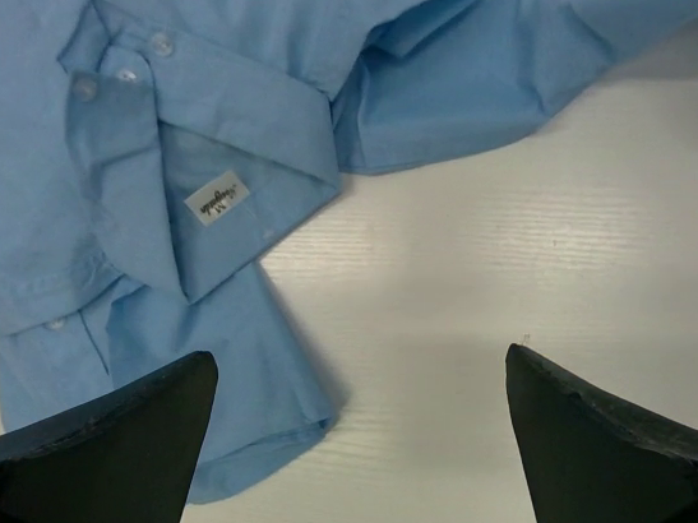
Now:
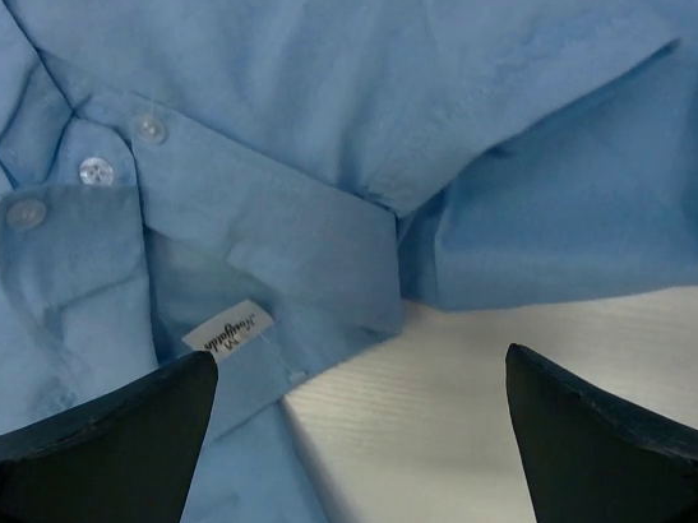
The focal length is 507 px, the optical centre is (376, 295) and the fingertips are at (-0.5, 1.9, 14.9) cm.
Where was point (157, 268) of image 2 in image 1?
[166, 149]
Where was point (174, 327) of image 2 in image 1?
[178, 191]
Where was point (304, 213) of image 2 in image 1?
[266, 92]
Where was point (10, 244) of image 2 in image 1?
[73, 117]
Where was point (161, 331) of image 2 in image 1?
[169, 192]
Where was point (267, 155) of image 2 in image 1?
[241, 54]
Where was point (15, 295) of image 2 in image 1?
[73, 151]
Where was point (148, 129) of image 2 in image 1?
[161, 45]
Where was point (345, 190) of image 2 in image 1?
[292, 76]
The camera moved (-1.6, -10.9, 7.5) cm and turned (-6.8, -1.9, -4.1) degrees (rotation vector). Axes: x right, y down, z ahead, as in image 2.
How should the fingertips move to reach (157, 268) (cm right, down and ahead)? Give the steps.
Match in image 1: (166, 149)
Lens distortion: small
With the camera's turn undone = (166, 149) rotated by (6.8, 1.9, 4.1) degrees = (190, 69)
Disparity in y = 69 - 268 = -199 px
Pixels from centre = 69 - 295 = -226 px
Depth = (focal length * move down - pixels from centre * move ahead) / disparity = (507 * (-10.9) - (-226) * 7.5) / (-199) = (-5526.3 - (-1695)) / (-199) = -3831.3 / (-199) = 19.3 cm
Right of the camera = (x - centre x) * depth / focal length = (157 - 376) * 19.3 / 507 = -8.3 cm
Down from the camera = (y - centre y) * depth / focal length = (268 - 295) * 19.3 / 507 = -1.0 cm
Offset = (right, down, depth) - fingertips = (-8.3, -1.0, 19.3) - (-0.5, 1.9, 14.9) = (-7.8, -2.9, 4.4) cm
Would the fingertips close on that exact spot? no
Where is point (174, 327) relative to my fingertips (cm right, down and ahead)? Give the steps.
Match in image 1: (178, 191)
Lens distortion: small
With the camera's turn undone = (178, 191) rotated by (6.8, 1.9, 4.1) degrees = (201, 114)
Disparity in y = 114 - 327 = -213 px
Pixels from centre = 114 - 295 = -181 px
Depth = (focal length * move down - pixels from centre * move ahead) / disparity = (507 * (-10.9) - (-181) * 7.5) / (-213) = (-5526.3 - (-1357.5)) / (-213) = -4168.8 / (-213) = 19.6 cm
Right of the camera = (x - centre x) * depth / focal length = (174 - 376) * 19.6 / 507 = -7.8 cm
Down from the camera = (y - centre y) * depth / focal length = (327 - 295) * 19.6 / 507 = 1.2 cm
Offset = (right, down, depth) - fingertips = (-7.8, 1.2, 19.6) - (-0.5, 1.9, 14.9) = (-7.3, -0.7, 4.7) cm
Would the fingertips close on that exact spot? no
